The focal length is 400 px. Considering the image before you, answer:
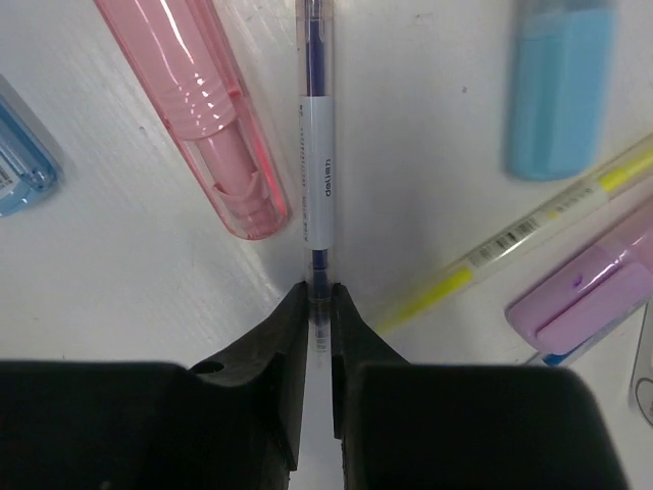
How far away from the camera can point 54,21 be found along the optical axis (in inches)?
4.35

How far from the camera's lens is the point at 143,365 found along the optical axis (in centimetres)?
3.6

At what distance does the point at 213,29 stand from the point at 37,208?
8.7 cm

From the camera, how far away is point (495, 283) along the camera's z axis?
0.15m

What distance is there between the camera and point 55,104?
0.12m

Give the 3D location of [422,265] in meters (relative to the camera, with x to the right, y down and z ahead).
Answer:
(0.031, 0.009, 0.145)

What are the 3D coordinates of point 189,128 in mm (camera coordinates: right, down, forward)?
(-42, -33, 114)

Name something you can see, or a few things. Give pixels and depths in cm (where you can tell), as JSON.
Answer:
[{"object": "pink marker", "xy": [199, 113], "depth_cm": 11.3}, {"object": "thin clear pen", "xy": [317, 153]}, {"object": "blue highlighter", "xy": [561, 92], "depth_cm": 11.1}, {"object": "purple marker", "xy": [592, 296], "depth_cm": 13.5}, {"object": "yellow pen", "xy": [541, 226], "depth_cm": 13.8}]

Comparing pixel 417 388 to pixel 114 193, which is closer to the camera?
pixel 417 388

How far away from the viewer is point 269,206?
13.0 cm

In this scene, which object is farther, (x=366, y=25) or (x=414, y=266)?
(x=414, y=266)

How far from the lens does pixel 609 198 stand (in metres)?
0.13

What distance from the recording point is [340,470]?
7.58 inches

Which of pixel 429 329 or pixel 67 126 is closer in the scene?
pixel 67 126

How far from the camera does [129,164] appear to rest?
0.13m

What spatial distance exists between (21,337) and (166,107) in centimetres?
11.7

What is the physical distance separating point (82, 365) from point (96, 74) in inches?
4.44

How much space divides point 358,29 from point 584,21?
59mm
